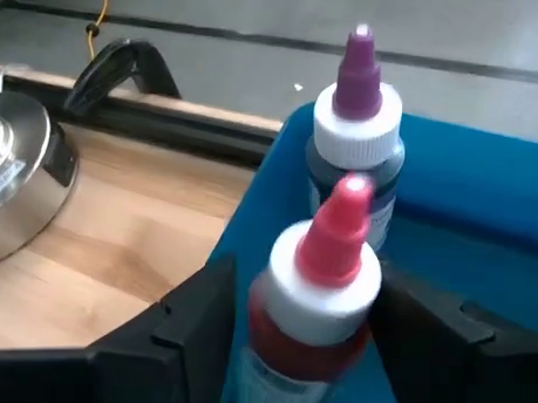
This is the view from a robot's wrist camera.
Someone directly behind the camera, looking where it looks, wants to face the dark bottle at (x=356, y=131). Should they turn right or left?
Right

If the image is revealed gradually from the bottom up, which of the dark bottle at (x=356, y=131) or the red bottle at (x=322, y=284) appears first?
The red bottle

